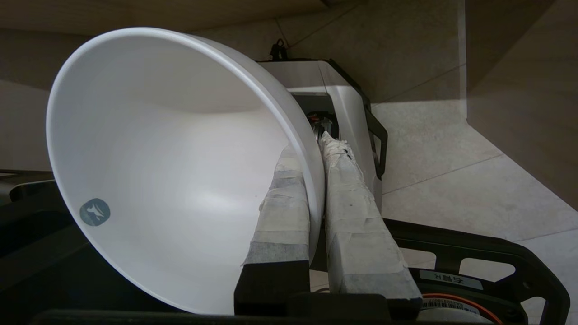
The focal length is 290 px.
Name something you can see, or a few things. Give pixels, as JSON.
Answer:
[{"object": "white dish", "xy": [171, 171]}]

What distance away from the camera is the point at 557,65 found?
0.396 meters

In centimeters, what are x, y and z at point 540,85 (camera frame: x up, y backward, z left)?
(12.1, -44.5, -38.7)

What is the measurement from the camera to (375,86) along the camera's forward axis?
1037 mm

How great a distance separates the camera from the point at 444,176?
1.064m

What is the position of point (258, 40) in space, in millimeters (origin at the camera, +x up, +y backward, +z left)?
(470, -1103, 122)

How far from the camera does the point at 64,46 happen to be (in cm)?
98.9

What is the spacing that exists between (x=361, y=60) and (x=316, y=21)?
211 millimetres

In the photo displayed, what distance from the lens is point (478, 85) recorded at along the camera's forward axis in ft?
2.579

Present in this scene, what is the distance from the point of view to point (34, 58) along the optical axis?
2.999 feet

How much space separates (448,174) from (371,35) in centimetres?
56.9

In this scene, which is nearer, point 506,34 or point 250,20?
point 506,34

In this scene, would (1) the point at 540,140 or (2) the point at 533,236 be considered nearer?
(1) the point at 540,140

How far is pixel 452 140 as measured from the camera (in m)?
1.015

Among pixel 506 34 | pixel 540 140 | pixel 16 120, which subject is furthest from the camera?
pixel 16 120

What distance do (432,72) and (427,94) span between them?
7.3cm

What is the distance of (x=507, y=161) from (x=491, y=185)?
0.099 meters

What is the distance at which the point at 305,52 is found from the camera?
1.071 m
